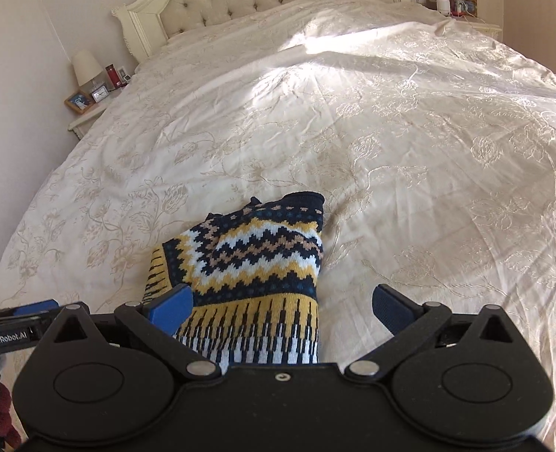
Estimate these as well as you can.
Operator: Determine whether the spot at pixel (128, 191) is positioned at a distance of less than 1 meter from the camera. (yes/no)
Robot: yes
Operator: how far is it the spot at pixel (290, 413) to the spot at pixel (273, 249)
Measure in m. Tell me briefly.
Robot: ~0.231 meters
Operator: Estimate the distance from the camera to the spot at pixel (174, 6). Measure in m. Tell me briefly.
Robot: Maybe 1.141 meters.
